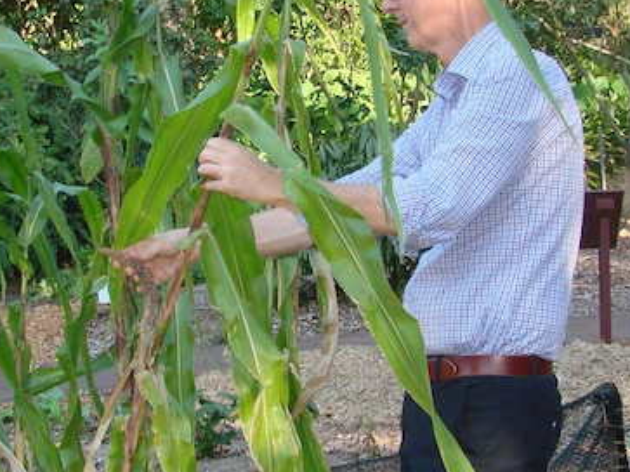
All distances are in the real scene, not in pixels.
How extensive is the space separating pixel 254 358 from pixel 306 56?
0.51 meters

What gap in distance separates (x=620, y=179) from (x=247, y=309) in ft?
41.5

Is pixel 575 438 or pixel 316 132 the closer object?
pixel 575 438

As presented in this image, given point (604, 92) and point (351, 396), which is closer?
point (351, 396)

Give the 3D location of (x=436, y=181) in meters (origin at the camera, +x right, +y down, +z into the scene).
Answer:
(0.19, -0.08, 2.17)

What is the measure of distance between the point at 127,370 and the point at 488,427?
607mm

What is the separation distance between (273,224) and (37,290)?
7.12 m

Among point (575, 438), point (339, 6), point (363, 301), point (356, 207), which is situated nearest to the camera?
point (363, 301)

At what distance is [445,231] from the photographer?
2176 millimetres

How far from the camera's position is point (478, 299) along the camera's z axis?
2.32 meters

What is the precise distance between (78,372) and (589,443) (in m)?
1.05

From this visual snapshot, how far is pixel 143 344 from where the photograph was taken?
79.9 inches

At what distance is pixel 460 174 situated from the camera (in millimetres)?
2172

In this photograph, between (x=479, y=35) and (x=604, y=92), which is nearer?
(x=479, y=35)

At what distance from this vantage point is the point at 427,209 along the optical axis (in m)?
2.15

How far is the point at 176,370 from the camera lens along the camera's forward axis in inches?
90.0

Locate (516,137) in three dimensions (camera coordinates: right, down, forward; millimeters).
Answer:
(314, -153, 2214)

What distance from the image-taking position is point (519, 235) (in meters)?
2.33

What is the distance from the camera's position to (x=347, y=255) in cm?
176

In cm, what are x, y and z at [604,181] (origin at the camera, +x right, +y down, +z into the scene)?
(265, -50, 1301)

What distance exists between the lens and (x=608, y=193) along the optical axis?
22.9 feet

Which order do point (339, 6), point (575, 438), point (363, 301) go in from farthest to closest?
point (339, 6) > point (575, 438) > point (363, 301)

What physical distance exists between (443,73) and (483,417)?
1.88 feet
